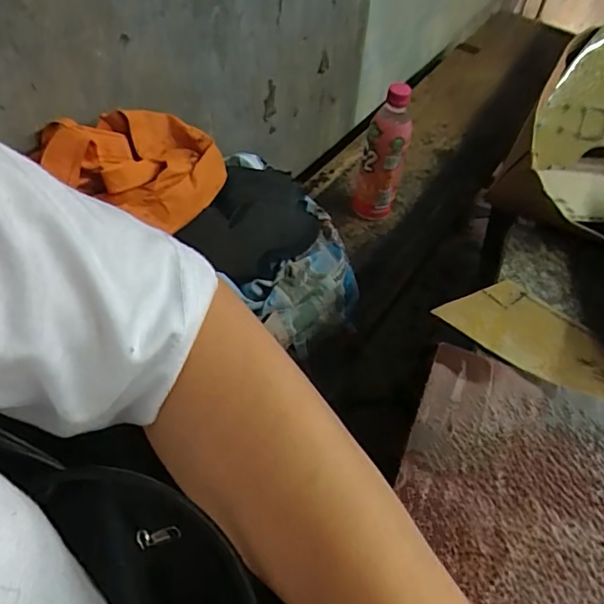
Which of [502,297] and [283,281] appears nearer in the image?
[502,297]

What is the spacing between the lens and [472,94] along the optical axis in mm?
1058

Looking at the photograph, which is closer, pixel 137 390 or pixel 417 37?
pixel 137 390

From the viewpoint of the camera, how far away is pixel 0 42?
49.5cm

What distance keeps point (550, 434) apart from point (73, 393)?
0.784 feet

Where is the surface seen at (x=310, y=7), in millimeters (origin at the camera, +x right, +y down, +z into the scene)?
(14, -472, 832)

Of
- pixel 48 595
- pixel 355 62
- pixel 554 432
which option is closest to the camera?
pixel 48 595

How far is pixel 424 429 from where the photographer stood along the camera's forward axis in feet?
0.913

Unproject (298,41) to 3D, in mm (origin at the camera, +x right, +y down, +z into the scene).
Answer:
(-6, -421, 839)

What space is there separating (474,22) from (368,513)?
1697 millimetres

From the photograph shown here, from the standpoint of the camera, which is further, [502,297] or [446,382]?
[502,297]

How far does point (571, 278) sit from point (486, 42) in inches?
43.65

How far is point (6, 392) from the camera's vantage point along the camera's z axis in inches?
7.47

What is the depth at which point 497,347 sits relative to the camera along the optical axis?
0.334 meters

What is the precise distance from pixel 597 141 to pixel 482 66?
29.41 inches

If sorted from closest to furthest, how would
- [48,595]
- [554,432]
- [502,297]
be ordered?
1. [48,595]
2. [554,432]
3. [502,297]

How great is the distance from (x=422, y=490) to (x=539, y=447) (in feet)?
0.231

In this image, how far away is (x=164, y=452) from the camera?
9.28 inches

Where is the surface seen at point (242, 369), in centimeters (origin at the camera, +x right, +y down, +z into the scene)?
(-2.5, 2.8, 21.6)

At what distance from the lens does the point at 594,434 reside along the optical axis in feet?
0.923

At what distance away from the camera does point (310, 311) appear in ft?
1.857

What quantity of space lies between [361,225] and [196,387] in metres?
0.610

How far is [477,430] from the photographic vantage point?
0.279 m
